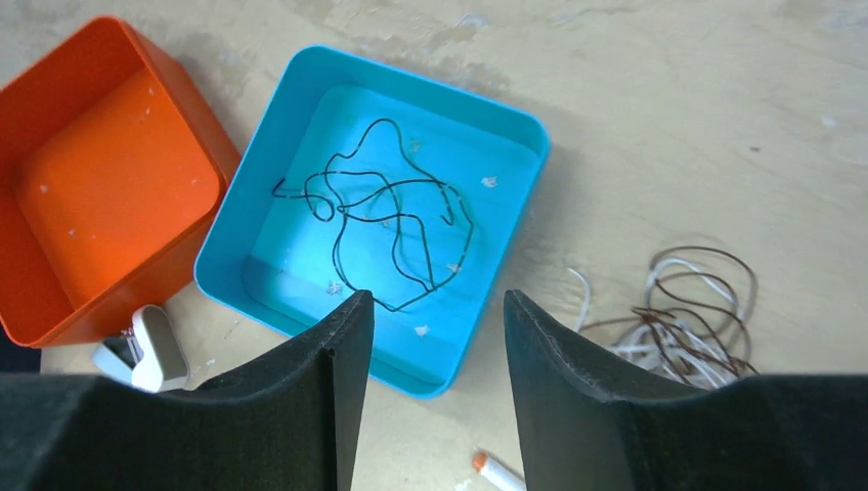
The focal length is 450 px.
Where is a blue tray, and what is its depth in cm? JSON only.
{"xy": [356, 109], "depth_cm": 34.5}
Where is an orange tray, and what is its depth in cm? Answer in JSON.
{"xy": [119, 153], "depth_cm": 37.1}
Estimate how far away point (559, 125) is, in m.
0.324
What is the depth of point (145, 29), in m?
0.385
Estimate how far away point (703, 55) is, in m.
0.316
